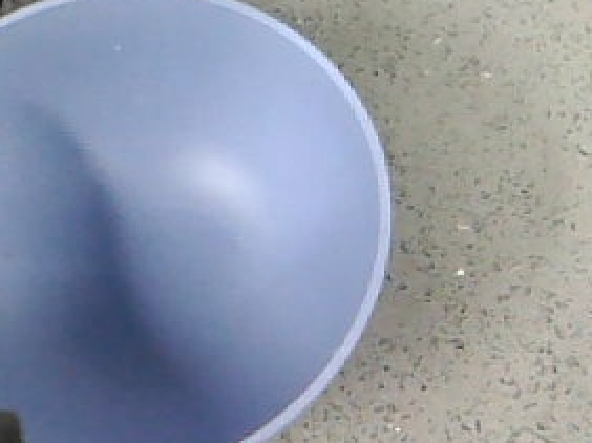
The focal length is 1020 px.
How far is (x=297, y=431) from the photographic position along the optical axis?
32.9 cm

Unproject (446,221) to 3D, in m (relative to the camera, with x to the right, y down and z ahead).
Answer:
(0.052, 0.000, 0.355)

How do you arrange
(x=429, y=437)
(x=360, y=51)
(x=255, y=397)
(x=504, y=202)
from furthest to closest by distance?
(x=360, y=51) → (x=504, y=202) → (x=429, y=437) → (x=255, y=397)

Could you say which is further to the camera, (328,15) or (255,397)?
(328,15)

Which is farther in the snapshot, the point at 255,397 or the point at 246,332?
the point at 246,332

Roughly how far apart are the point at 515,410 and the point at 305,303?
7.6 cm

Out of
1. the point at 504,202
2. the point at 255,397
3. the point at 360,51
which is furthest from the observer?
the point at 360,51

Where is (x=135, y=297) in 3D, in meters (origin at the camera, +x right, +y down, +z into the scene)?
(-0.053, 0.025, 0.344)

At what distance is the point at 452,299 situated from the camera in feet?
1.126

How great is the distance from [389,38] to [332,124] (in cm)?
9.5

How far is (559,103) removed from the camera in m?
0.370

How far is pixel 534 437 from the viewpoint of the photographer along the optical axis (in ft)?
1.059

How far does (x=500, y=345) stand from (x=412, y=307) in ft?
0.102

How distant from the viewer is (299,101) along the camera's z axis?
31.0 cm

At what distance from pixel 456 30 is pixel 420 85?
0.028m

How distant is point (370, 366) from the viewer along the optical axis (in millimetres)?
336

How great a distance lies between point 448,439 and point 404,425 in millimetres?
14

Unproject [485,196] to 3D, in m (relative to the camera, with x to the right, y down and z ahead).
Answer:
(0.067, -0.009, 0.358)

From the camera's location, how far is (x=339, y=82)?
29.3 cm

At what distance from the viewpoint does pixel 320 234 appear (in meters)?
0.321

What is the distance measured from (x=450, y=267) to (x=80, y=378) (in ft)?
0.415

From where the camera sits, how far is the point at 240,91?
0.323 meters

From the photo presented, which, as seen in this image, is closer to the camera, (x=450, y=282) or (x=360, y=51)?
(x=450, y=282)
